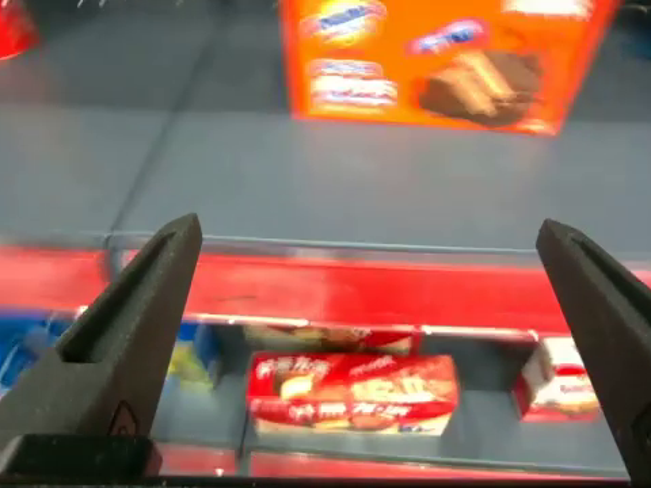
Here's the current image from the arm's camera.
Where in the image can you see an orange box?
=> x=445, y=61
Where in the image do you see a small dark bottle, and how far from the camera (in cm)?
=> small dark bottle not visible
